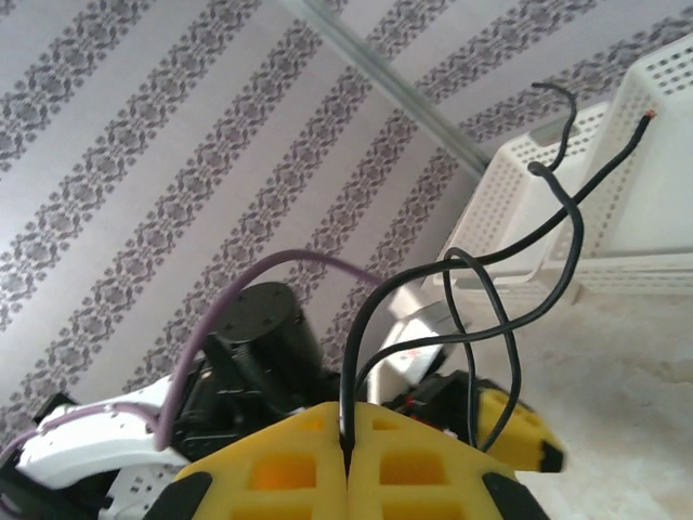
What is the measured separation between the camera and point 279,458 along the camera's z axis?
7.1cm

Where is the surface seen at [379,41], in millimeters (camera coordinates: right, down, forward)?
(65, -444, 844)

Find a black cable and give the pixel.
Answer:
[349, 412]

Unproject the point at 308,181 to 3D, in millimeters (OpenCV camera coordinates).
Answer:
(-78, -166, 854)

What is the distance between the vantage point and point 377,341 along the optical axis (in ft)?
2.954

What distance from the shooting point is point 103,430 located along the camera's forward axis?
0.357m

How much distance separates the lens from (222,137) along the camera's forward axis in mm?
791

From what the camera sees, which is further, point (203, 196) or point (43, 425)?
point (203, 196)

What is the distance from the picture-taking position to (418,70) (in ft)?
2.820

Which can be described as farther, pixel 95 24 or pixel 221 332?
pixel 95 24

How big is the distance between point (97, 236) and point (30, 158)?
155 millimetres

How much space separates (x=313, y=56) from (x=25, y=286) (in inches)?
26.12

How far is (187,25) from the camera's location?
2.515 feet

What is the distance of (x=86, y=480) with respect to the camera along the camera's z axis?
408 millimetres

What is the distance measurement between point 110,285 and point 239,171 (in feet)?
0.990

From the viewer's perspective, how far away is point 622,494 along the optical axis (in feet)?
1.216

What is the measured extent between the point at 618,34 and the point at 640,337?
0.429m

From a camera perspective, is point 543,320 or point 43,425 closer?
point 43,425
